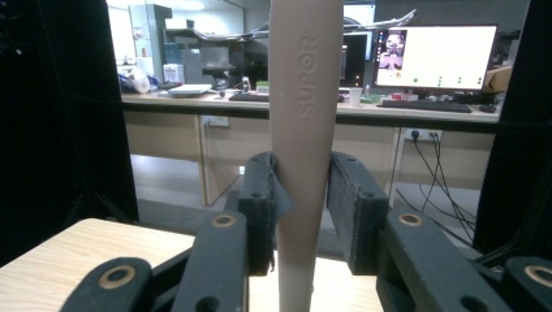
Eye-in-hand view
Input: Please report the distance between the lens and the lit monitor.
Options: 1.61 meters | 2.53 meters | 1.02 meters
Output: 1.61 meters
Input: how wide the lit monitor is?
Options: 0.34 meters | 0.08 meters | 0.16 meters | 0.70 meters
Output: 0.34 meters
